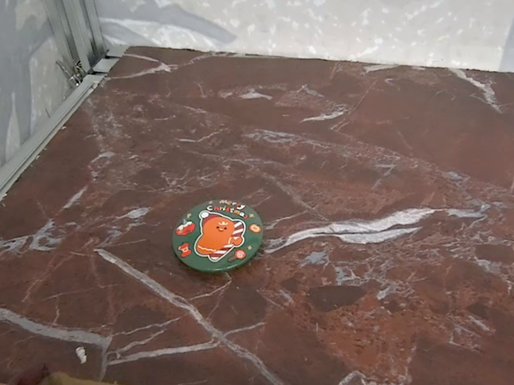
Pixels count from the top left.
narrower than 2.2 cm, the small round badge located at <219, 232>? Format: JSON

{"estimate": false}

